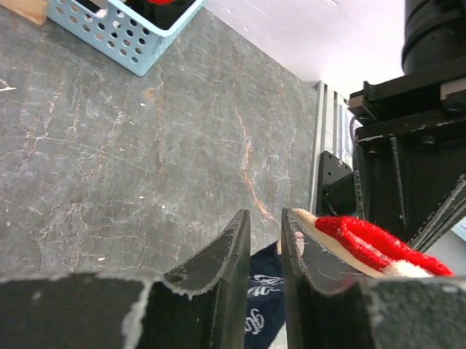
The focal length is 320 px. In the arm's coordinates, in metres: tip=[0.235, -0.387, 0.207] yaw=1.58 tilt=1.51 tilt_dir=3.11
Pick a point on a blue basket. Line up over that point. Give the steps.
Blue basket: pixel (119, 33)
Where the gripper would land: (148, 302)
Error right in the picture ≈ -0.105 m
Error up in the picture ≈ 0.262 m
Picture right, in the arm's axes = (cos(yaw), sin(yaw)) = (cos(1.58), sin(1.58)) = (-0.009, 1.000)
Picture up, in the arm's axes = (-sin(yaw), cos(yaw)) = (-1.000, -0.009)
Move = error right · picture right + error up · picture up = -0.105 · (-0.009, 1.000) + 0.262 · (-1.000, -0.009) = (-0.261, -0.107) m
Target = tip + move = (0.235, -0.387) + (-0.261, -0.107) = (-0.026, -0.494) m
Length of the move = √((-0.261)² + (-0.107)²) = 0.282 m
Lined up before moving (within 0.02 m)? 0.282 ≥ 0.02, so no
